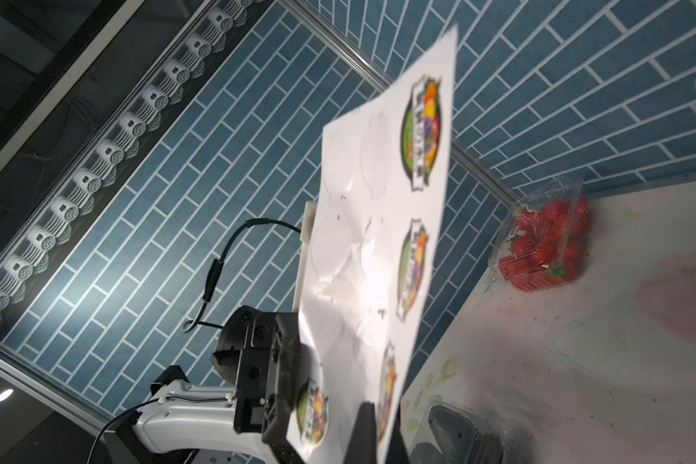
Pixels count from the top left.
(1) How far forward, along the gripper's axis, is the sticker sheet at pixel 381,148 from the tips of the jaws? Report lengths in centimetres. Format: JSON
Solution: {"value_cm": 3.7}
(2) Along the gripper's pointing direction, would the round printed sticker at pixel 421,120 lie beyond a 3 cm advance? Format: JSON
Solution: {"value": false}
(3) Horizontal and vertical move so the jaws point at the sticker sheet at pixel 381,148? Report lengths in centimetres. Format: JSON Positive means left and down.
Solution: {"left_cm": -0.3, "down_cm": -7.2}
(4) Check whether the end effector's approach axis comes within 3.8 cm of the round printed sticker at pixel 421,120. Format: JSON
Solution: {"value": false}
